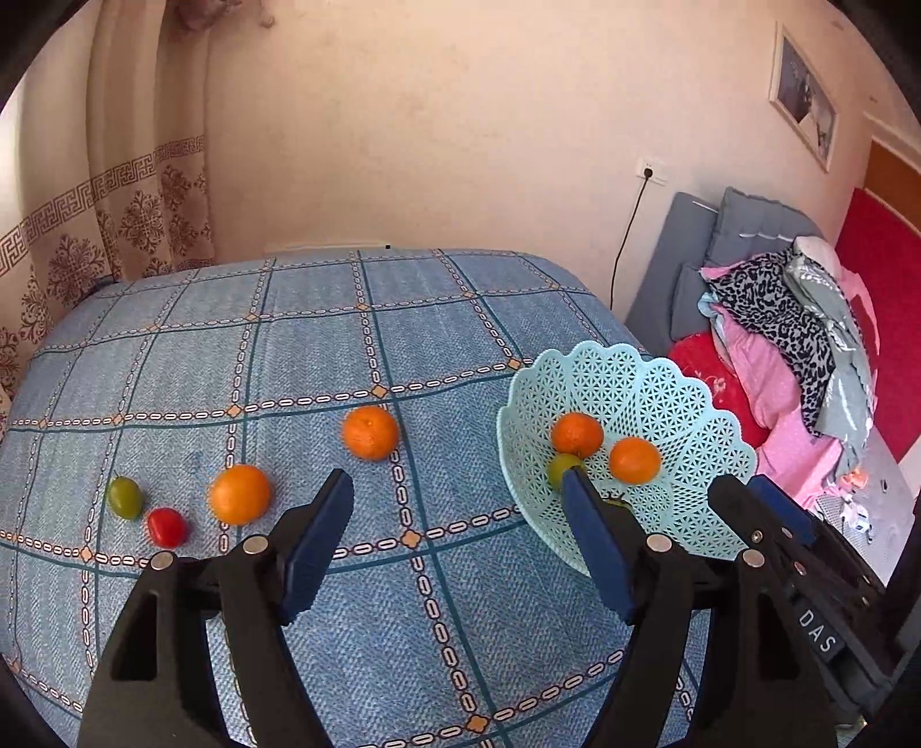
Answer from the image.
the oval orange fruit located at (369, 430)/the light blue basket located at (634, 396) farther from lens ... the light blue basket
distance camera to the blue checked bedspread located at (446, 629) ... 168 millimetres
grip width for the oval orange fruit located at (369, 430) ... 39 millimetres
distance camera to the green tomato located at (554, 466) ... 238 millimetres
